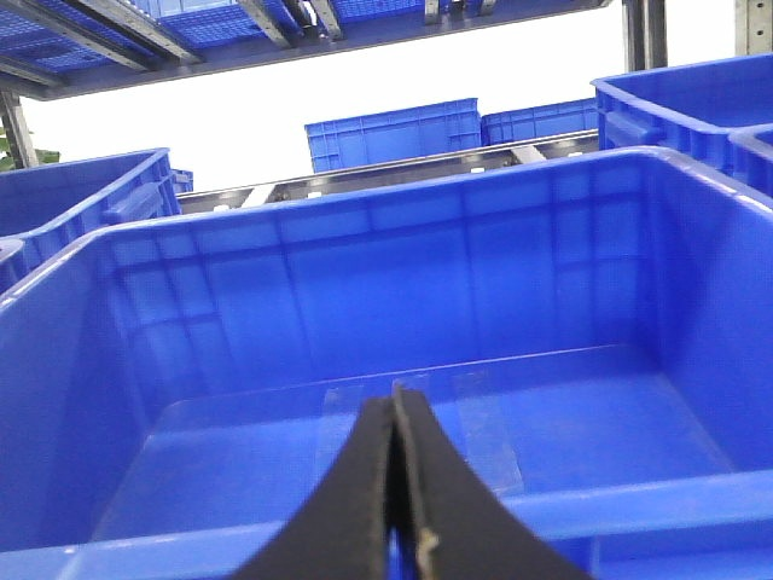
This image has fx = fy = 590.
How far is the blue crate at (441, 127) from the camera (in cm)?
132.8
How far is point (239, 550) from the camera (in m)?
0.155
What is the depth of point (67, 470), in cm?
36.0
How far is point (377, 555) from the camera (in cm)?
6.6
